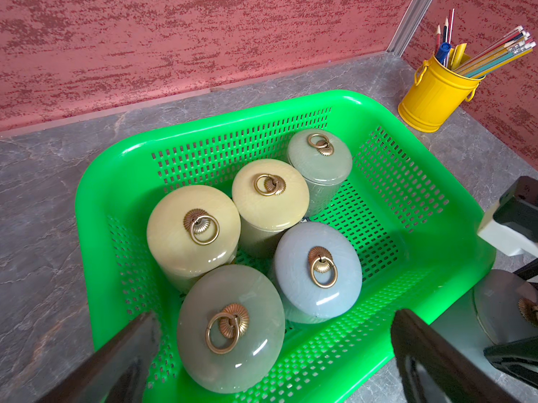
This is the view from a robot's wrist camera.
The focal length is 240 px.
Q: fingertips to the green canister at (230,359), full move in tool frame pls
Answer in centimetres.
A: 3.0 to the left, 8.8 down and 3.6 forward
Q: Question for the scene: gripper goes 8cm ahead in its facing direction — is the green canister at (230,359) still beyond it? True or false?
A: false
